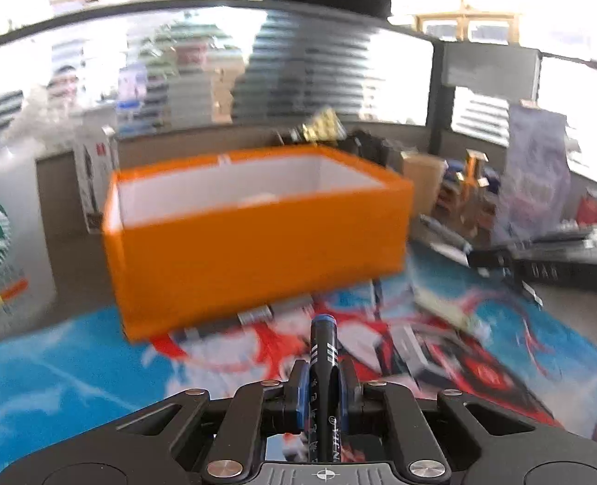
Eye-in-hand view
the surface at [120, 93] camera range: 442 mm
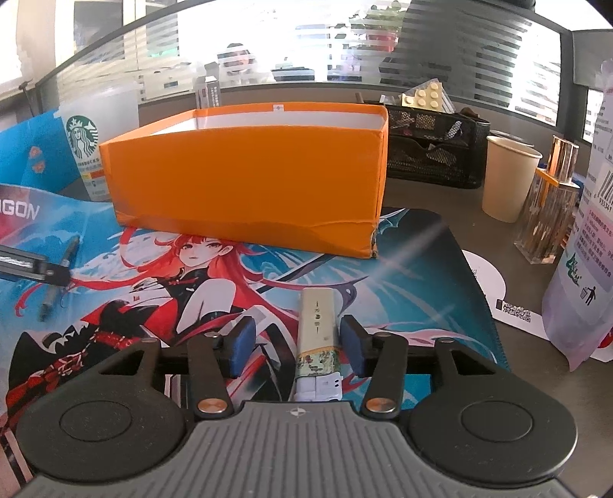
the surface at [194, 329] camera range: 174 mm
